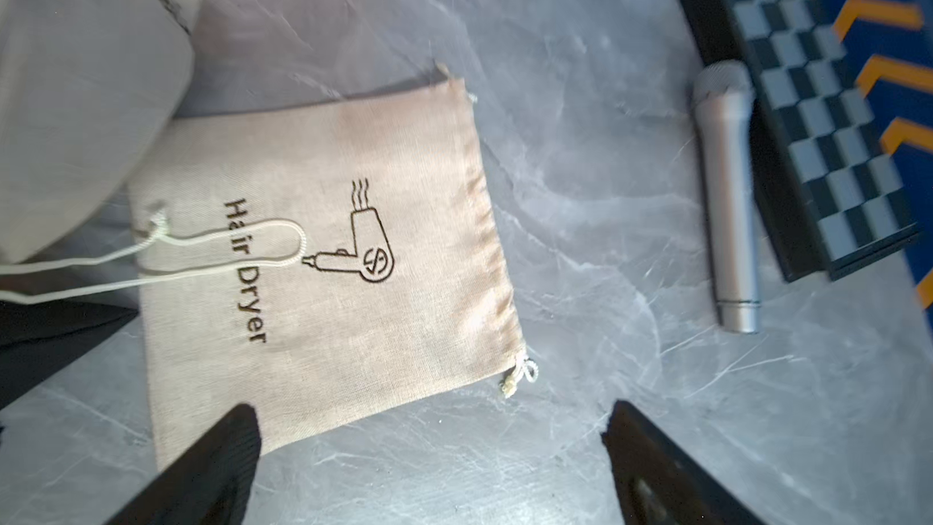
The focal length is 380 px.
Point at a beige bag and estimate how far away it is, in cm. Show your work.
Location: (384, 323)
Edge pixels: (141, 297), (499, 245)
Apparent size = √((499 - 141)² + (297 - 245)²) = 362 px
True size ≈ 23.8 cm
Distance from the camera = focal length · true size / apparent size = 380 · 23.8 / 362 = 25.0 cm
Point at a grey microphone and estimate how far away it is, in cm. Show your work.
Location: (722, 88)
Edge pixels: (722, 61), (729, 330)
Apparent size = √((729 - 722)² + (330 - 61)²) = 269 px
True size ≈ 23.2 cm
Distance from the camera = focal length · true size / apparent size = 380 · 23.2 / 269 = 32.8 cm
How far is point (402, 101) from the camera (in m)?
0.293
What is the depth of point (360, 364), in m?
0.260
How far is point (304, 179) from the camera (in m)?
0.272
